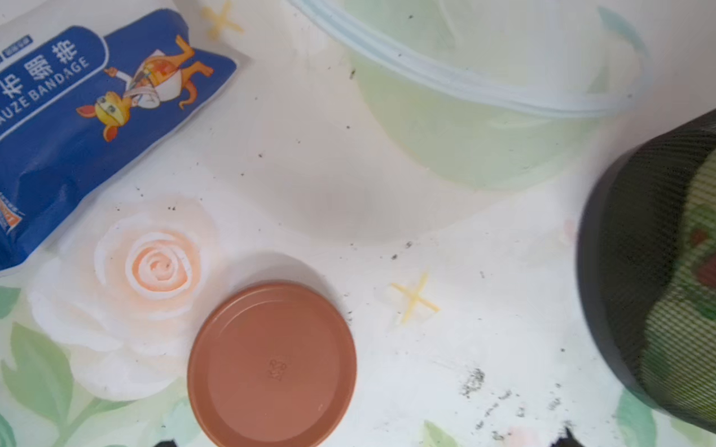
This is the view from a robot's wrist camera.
Prompt: I want to know how far the spot at pixel (456, 8) is from the camera. Answer in mm. Answer in JSON.
Response: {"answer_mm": 259}

Prompt: Is the spot at pixel (5, 368) more in the foreground than the spot at pixel (587, 3)? Answer in JSON.
Response: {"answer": true}

Prompt: Find the distance between the spot at pixel (250, 124) and the camera. Answer in mm. Answer in JSON.
Response: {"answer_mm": 216}

Prompt: Compute the depth of the spot at pixel (530, 283) in camera coordinates. Answer in mm. Answer in JSON.
Response: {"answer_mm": 236}

Prompt: The spot at pixel (572, 60) closer than 200 millimetres to the lens? Answer in JSON.
Response: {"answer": false}

